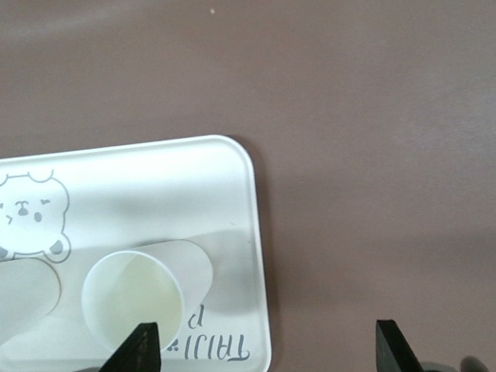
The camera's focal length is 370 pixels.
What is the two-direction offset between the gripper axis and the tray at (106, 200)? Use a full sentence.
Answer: Move 15.8 cm left and 3.3 cm up to align with the tray at (106, 200).
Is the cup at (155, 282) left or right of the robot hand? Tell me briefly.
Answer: It's left for the cup at (155, 282).
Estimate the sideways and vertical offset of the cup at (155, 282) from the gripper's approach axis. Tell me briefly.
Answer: Move 10.9 cm left and 3.7 cm down.
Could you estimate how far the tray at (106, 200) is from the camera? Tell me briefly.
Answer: About 33.6 cm.
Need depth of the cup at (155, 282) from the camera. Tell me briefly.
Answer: Roughly 32.4 cm from the viewpoint.
